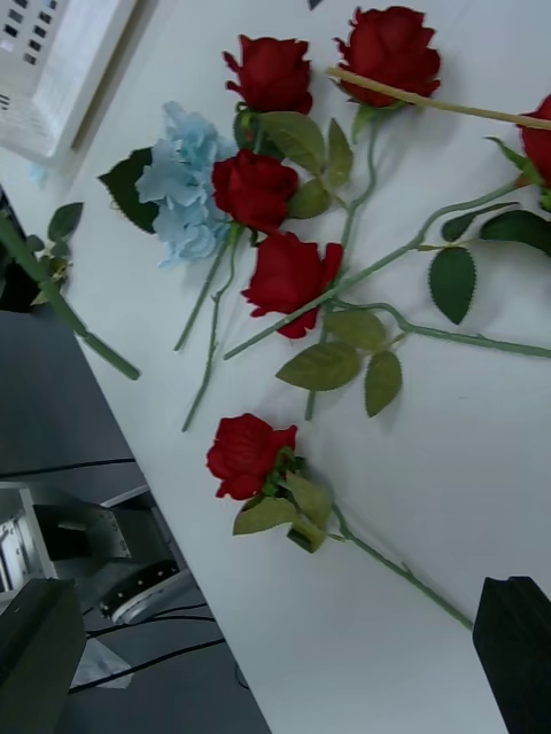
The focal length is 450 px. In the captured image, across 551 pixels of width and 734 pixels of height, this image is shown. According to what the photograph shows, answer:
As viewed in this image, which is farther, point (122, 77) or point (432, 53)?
point (122, 77)

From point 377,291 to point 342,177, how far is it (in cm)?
10.4

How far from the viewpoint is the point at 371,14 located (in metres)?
0.334

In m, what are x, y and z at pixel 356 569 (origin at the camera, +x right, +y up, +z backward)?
(0.074, -0.173, -0.386)

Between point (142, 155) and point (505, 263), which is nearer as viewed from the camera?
point (505, 263)

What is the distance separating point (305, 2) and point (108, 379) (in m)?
0.513

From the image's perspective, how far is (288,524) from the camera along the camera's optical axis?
0.433 meters

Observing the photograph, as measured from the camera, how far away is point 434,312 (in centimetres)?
35.6

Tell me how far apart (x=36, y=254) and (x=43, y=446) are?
72.28 inches

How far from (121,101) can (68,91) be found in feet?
0.556

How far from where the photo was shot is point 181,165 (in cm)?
45.5

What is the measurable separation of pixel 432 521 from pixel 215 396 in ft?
0.855

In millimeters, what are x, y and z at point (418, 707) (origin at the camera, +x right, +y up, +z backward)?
(115, -264, -347)

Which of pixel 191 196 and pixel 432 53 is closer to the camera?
pixel 432 53

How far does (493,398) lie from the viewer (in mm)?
325

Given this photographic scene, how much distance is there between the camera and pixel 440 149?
1.180ft

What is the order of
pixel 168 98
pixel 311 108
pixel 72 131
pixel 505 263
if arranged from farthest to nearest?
pixel 72 131
pixel 168 98
pixel 311 108
pixel 505 263

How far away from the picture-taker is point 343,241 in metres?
0.402

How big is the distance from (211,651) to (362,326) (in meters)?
1.554

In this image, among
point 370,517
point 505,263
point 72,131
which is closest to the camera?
point 505,263

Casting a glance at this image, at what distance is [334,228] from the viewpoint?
0.419 m

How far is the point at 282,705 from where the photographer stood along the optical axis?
1.400 ft

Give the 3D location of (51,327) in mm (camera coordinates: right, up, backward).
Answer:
(-1146, 216, -2354)
